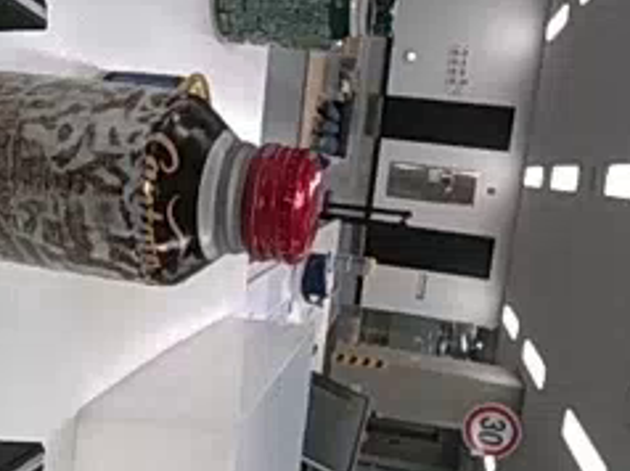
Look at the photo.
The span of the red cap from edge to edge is 2.2 centimeters.
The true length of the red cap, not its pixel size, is 3.3 centimeters.
